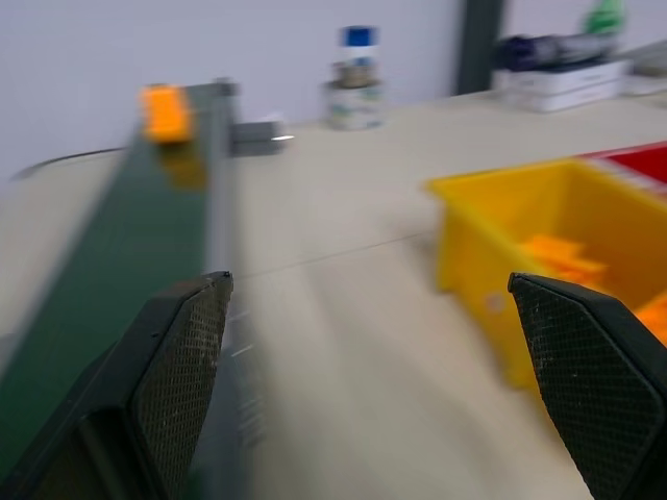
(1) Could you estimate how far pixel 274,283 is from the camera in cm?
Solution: 32.4 cm
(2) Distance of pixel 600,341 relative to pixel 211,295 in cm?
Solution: 7.4 cm
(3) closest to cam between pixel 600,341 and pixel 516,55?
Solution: Pixel 600,341
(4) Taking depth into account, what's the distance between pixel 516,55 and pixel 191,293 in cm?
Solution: 70.2 cm
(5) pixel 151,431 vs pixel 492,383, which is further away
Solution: Pixel 492,383
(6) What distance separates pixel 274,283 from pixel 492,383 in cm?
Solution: 17.1 cm
